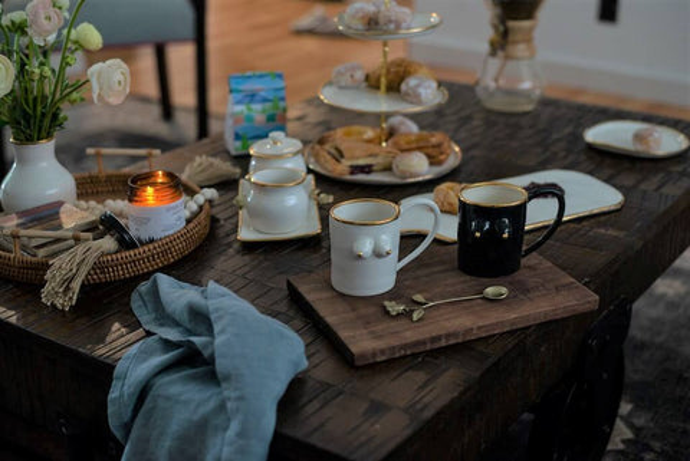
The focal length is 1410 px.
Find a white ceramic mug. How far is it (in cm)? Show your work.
Location: (371, 244)
Edges: (335, 289), (413, 198)
Size in pixels = √((413 − 335)² + (289 − 198)²) = 120 px
Real size ≈ 14.6 cm
Distance = focal length × real size / size in pixels = 1410 × 14.6 / 120 = 171.6 cm
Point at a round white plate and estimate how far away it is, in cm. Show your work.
Location: (388, 174)
Edges: (312, 170), (459, 164)
Size in pixels = √((459 − 312)² + (170 − 164)²) = 147 px
Real size ≈ 22.3 cm
Distance = focal length × real size / size in pixels = 1410 × 22.3 / 147 = 213.9 cm
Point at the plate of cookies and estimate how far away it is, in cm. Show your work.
Location: (383, 158)
Edges: (305, 154), (462, 157)
Size in pixels = √((462 − 305)² + (157 − 154)²) = 157 px
Real size ≈ 24.0 cm
Distance = focal length × real size / size in pixels = 1410 × 24.0 / 157 = 215.5 cm
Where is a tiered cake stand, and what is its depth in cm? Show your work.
Location: (385, 96)
Edges: (384, 30), (387, 183)
Size in pixels = √((387 − 384)² + (183 − 30)²) = 153 px
Real size ≈ 23.8 cm
Distance = focal length × real size / size in pixels = 1410 × 23.8 / 153 = 219.3 cm
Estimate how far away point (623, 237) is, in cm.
192.9
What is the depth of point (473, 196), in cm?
180.8
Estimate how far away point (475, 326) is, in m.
1.664
